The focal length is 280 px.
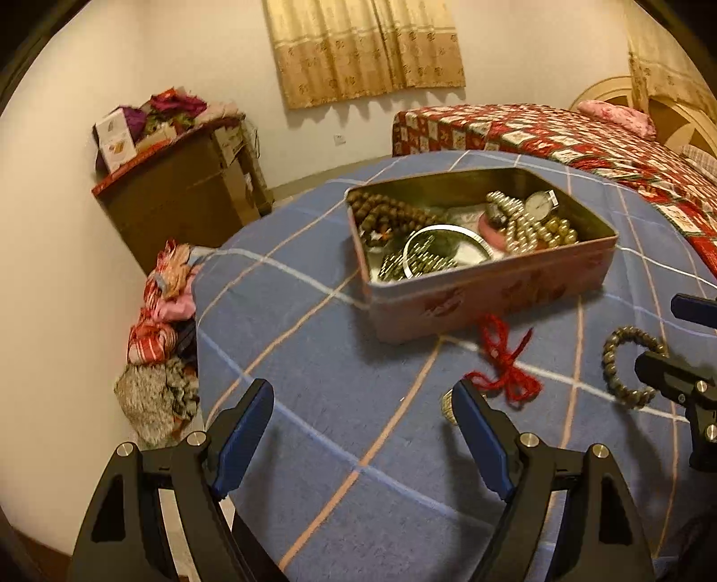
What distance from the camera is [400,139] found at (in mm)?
1267

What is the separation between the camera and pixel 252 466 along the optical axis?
116mm

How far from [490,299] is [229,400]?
0.167 meters

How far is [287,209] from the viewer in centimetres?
33.2

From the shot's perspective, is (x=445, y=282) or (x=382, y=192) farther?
(x=382, y=192)

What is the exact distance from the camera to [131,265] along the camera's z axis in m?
0.914

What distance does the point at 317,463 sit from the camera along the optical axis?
11.5 centimetres

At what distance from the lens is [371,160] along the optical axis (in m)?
2.121

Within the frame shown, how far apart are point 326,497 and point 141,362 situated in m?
0.983

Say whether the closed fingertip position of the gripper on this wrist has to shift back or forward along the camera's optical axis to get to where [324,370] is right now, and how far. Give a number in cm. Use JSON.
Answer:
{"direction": "forward", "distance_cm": 2.6}

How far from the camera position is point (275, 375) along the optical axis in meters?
0.156

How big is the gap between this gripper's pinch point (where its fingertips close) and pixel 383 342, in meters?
0.043

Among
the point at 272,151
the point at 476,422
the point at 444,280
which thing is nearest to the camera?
the point at 476,422

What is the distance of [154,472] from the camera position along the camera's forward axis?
53 millimetres

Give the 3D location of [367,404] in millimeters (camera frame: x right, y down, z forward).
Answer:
(3, 51, 138)

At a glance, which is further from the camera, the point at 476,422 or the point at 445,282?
the point at 445,282

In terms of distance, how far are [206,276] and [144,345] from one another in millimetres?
784

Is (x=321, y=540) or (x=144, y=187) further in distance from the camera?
(x=144, y=187)

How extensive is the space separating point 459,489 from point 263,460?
9.5 cm

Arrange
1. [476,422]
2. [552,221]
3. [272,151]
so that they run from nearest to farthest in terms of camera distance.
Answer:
[476,422] → [552,221] → [272,151]

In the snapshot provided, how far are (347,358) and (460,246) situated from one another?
0.453ft

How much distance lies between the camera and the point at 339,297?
0.668ft

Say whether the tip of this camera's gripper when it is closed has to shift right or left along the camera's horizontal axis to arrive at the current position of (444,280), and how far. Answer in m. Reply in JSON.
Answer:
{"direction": "right", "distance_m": 0.043}

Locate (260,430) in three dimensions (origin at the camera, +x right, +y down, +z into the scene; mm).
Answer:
(-40, 48, 96)

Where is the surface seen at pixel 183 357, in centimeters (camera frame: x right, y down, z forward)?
(-67.3, 18.9, 87.9)

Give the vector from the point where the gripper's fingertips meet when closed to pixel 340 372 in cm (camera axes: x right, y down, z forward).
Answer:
(-1.1, 0.2, 2.5)

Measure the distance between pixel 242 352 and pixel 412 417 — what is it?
116 mm
